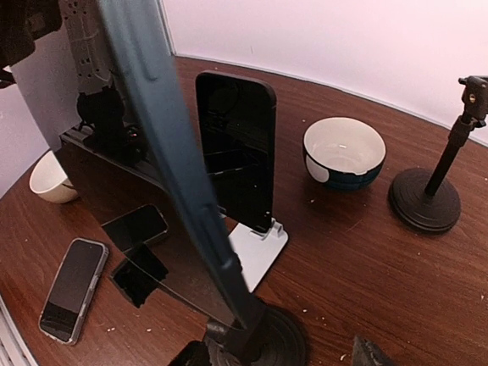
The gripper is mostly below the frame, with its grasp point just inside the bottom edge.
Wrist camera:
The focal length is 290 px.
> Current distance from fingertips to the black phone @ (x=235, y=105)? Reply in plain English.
The black phone @ (x=235, y=105) sits 17 centimeters from the gripper's fingertips.
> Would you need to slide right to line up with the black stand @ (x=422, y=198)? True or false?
True.
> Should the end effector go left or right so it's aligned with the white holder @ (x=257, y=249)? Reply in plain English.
Compared with the jaws, the white holder @ (x=257, y=249) is off to the left.
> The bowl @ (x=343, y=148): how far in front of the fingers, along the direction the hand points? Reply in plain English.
The forward distance from the fingertips along the tool axis to the bowl @ (x=343, y=148) is 35 centimeters.
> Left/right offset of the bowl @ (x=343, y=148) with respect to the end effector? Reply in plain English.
Centering the tool tip on the bowl @ (x=343, y=148) calls for a sideways translation of 10 centimeters right.
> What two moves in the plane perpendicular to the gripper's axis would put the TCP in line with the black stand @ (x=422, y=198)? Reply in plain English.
In gripper coordinates, pointing the fingers straight at the black stand @ (x=422, y=198) calls for a shift of 20 centimeters right and 5 centimeters down.
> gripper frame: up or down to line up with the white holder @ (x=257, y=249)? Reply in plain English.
For pointing at the white holder @ (x=257, y=249), the required vertical shift in gripper coordinates is down.
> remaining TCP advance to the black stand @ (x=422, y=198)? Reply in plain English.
The fingertips would draw even with the black stand @ (x=422, y=198) after a forward move of 27 centimeters.
